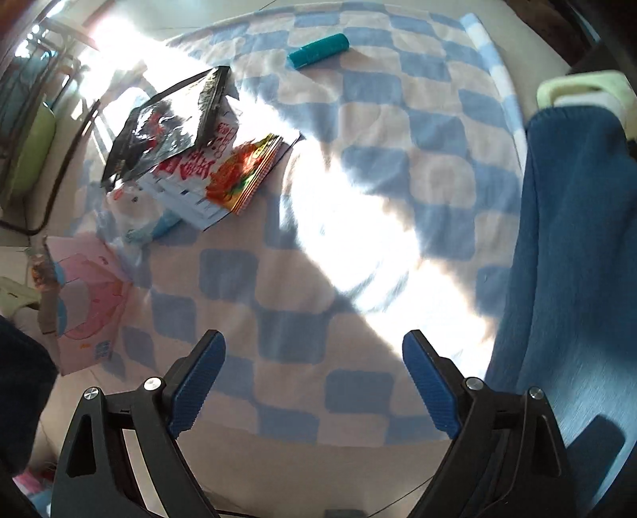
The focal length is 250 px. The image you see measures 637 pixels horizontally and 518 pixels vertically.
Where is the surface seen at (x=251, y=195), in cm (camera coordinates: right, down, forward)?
(-5.5, -6.3, 20.3)

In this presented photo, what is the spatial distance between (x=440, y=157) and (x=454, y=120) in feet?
0.18

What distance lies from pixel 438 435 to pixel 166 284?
327mm

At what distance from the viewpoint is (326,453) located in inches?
7.97

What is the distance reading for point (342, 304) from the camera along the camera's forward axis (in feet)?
0.66

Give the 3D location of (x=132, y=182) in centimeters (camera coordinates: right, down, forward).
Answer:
(-19.6, -9.1, 20.0)

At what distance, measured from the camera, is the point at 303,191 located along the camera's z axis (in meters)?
0.20

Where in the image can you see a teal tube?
(319,50)

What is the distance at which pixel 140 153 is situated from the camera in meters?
0.20

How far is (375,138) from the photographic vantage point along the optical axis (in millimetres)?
196

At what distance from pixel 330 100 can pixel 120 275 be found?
0.973 ft

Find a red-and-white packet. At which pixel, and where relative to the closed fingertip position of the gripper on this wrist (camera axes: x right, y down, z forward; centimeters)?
(215,171), offset (-8.9, -12.2, 6.7)

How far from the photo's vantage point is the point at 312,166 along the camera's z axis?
0.20m

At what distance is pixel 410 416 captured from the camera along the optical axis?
192mm

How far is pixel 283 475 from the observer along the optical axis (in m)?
0.21

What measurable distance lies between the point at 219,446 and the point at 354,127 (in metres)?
0.37
